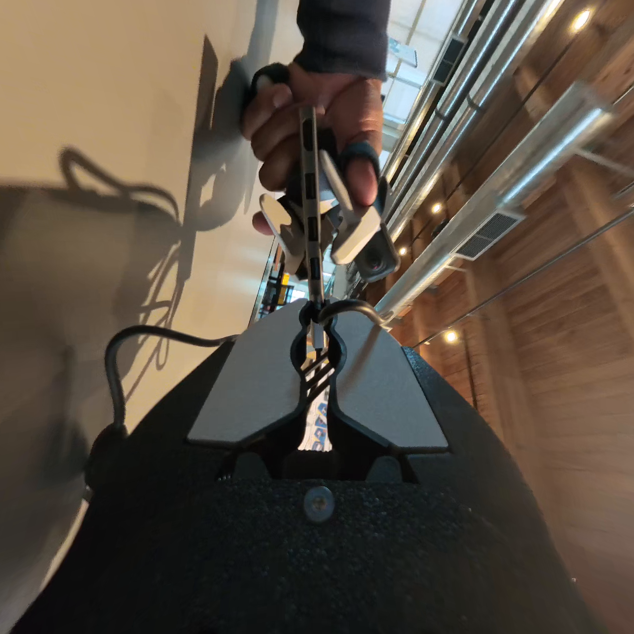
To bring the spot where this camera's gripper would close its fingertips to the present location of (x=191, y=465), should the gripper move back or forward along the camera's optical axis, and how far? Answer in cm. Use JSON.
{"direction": "back", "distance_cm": 8.6}

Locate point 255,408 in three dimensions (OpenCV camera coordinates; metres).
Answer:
(-0.016, 0.025, 0.072)

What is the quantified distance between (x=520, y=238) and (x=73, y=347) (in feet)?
13.647

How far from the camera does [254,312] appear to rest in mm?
660

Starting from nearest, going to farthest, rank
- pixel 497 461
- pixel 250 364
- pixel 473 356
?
pixel 497 461 < pixel 250 364 < pixel 473 356

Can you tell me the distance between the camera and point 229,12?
5.43 inches

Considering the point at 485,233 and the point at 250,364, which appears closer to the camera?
the point at 250,364

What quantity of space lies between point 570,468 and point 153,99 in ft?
10.829

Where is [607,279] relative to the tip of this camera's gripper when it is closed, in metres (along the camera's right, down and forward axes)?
(2.122, -0.266, 1.800)

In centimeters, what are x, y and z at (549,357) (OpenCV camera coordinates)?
(225.4, 39.2, 257.7)

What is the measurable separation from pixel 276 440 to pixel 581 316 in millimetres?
3322

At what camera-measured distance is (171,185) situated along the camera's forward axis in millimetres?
120

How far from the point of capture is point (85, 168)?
7.2cm

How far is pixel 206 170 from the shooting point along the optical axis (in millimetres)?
155

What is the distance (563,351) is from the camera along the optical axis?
8.072 ft

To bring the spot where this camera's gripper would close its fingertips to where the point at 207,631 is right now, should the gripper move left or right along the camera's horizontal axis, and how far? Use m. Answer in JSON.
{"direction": "left", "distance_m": 0.016}

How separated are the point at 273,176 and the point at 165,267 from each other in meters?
0.114

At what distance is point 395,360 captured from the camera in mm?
90

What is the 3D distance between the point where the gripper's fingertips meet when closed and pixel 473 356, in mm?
4026

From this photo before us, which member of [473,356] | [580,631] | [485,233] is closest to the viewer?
[580,631]

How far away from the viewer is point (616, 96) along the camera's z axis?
2286 millimetres

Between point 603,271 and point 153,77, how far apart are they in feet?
9.508

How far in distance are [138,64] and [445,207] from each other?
5.315 m

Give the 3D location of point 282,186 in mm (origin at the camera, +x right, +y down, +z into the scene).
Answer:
(-27, -101, 207)

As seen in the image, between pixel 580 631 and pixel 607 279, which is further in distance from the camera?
pixel 607 279

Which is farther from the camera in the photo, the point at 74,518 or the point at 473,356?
the point at 473,356

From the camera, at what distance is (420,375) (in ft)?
0.277
